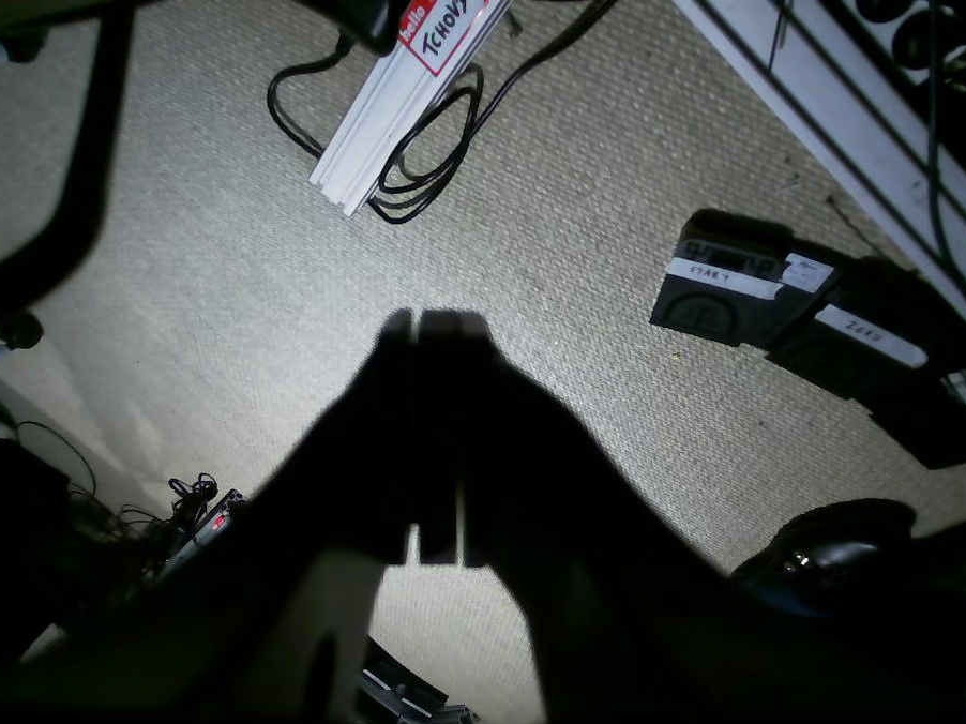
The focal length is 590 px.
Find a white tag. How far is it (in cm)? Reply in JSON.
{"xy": [856, 328], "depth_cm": 56.9}
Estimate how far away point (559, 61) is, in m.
0.550
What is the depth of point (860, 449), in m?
0.678
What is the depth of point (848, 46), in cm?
38.2
